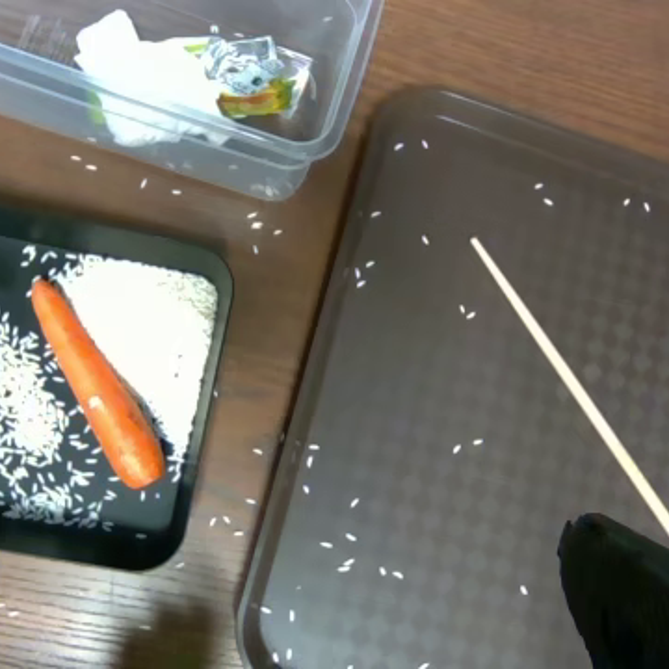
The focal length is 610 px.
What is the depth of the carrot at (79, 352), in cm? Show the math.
Physical size ≈ 13.8 cm
Edges: (41, 281), (150, 482)
Size in pixels = √((150 − 41)² + (482 − 281)²) = 229 px
Depth = focal length × physical size ÷ size in pixels = 610 × 13.8 ÷ 229 = 36.8 cm
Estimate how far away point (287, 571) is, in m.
0.369
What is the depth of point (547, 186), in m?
0.430
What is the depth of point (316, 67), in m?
0.420
